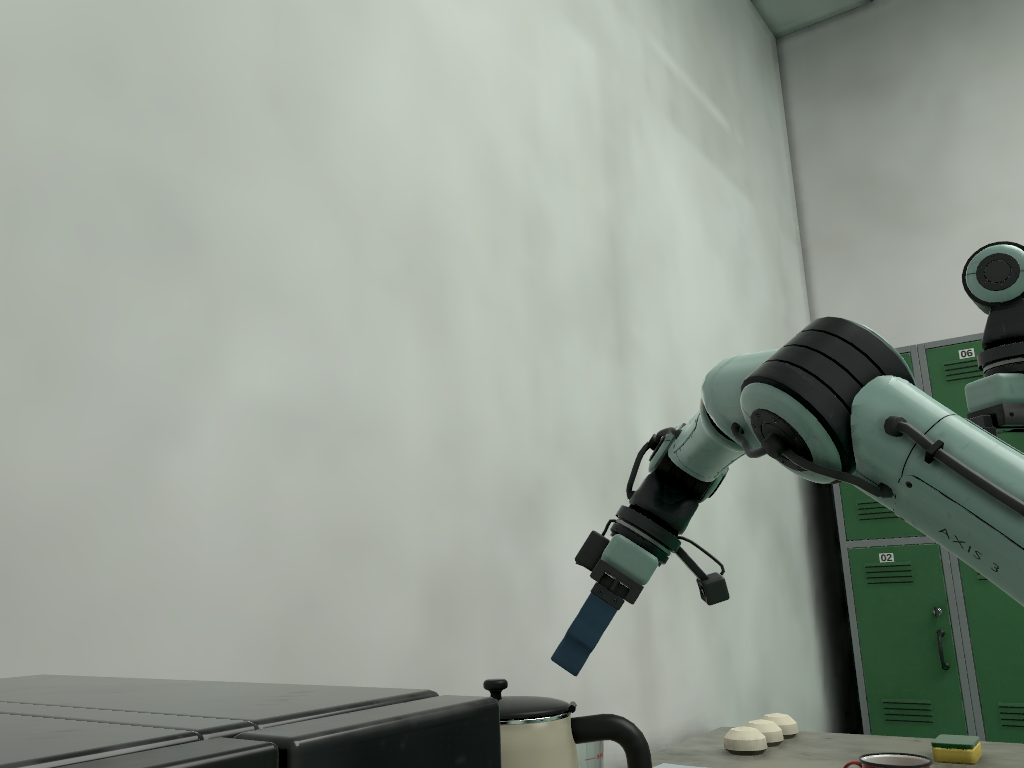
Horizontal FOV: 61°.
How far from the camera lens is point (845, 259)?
325.7cm

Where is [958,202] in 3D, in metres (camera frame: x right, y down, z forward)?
(1.584, -0.644, 3.063)

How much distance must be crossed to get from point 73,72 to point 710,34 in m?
2.37

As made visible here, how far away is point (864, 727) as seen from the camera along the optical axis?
2537mm

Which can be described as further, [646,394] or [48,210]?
[646,394]

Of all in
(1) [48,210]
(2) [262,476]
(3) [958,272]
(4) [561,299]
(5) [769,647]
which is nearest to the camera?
(1) [48,210]

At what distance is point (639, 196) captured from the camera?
2125 millimetres

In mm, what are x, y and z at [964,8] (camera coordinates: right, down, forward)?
(1659, -1377, 3166)

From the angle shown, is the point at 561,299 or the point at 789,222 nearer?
the point at 561,299

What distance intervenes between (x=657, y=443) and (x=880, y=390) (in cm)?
35.3

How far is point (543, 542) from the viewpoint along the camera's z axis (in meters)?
1.52

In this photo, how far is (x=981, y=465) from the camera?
19.44 inches

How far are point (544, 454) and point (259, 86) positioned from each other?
30.72 inches

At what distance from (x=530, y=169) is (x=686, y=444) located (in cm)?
104.9

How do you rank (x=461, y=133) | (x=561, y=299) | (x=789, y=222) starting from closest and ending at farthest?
(x=461, y=133) → (x=561, y=299) → (x=789, y=222)

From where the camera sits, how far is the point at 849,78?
3370mm

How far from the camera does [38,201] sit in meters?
0.86

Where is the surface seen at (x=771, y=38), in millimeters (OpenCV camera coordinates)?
(1060, -1411, 3525)

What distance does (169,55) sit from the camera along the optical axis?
3.365 feet

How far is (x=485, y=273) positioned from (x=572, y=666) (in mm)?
842

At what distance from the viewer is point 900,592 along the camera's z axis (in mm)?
2544

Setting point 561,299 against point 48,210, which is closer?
point 48,210

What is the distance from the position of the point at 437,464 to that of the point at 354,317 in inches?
10.25
